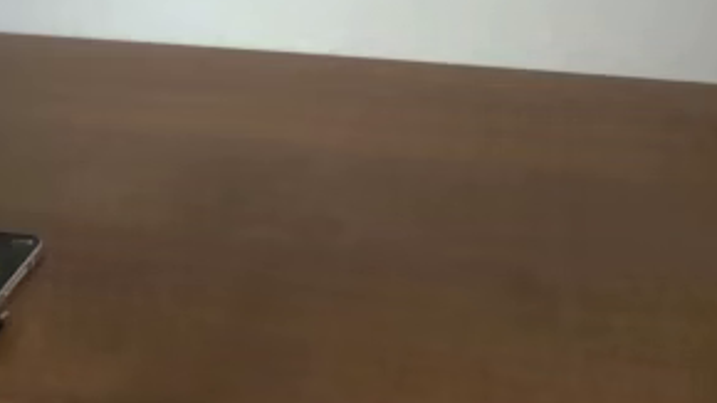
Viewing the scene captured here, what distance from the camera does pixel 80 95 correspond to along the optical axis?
58.3cm

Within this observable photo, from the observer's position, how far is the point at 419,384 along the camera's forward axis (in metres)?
0.342

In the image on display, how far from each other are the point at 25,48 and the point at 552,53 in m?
0.430

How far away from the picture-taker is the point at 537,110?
0.559m

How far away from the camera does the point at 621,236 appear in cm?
43.1

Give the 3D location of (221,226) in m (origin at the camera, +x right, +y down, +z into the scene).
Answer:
(-0.075, 0.013, 0.442)

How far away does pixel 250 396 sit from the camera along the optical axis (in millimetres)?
335

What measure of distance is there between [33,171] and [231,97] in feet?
0.494

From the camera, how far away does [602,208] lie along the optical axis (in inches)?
17.90

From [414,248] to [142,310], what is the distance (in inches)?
5.51

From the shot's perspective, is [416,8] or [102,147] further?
[416,8]

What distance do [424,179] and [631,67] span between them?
0.224m

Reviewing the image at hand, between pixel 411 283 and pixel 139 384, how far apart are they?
136 mm

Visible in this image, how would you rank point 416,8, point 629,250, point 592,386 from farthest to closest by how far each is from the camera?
1. point 416,8
2. point 629,250
3. point 592,386

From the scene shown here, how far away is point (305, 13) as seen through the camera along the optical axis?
629mm

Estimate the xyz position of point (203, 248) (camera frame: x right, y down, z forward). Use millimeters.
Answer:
(-81, 24, 424)

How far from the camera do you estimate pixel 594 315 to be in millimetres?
378

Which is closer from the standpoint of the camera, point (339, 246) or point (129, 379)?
point (129, 379)

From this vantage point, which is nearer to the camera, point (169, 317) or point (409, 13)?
point (169, 317)

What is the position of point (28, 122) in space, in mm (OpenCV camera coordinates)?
(-227, -55, 549)

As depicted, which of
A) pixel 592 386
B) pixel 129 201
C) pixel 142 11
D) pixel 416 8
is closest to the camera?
pixel 592 386

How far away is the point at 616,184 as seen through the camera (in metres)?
0.475

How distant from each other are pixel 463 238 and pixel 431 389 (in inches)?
4.44
